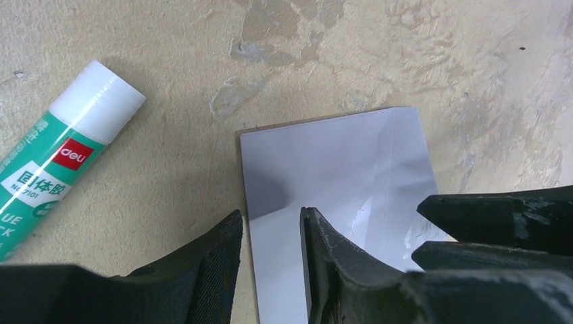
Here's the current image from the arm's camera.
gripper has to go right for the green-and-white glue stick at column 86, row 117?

No.

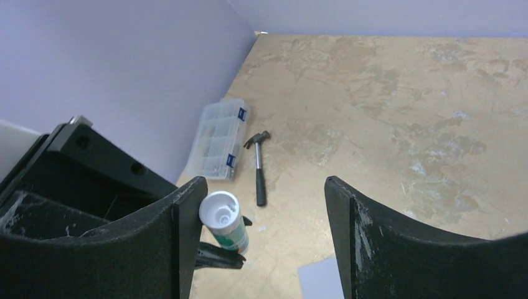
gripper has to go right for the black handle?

No.

